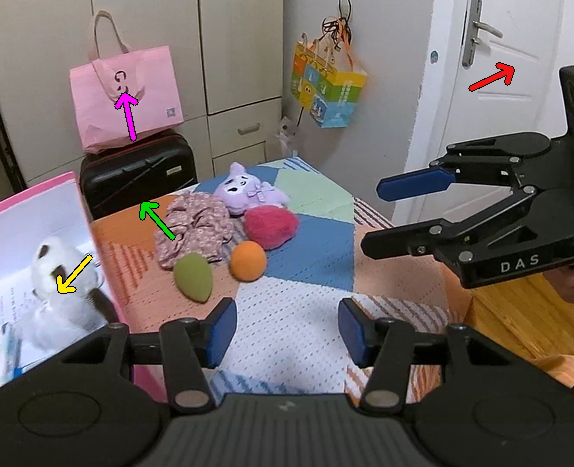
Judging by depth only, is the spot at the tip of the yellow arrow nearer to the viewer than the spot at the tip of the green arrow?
Yes
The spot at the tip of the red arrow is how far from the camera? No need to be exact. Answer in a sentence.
I'd estimate 85 centimetres.
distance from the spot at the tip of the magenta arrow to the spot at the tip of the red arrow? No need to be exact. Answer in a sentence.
They're about 130 centimetres apart.
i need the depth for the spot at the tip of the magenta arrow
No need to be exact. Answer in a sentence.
It's 79 centimetres away.
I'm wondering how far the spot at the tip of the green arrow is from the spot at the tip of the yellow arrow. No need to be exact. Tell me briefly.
About 23 centimetres.
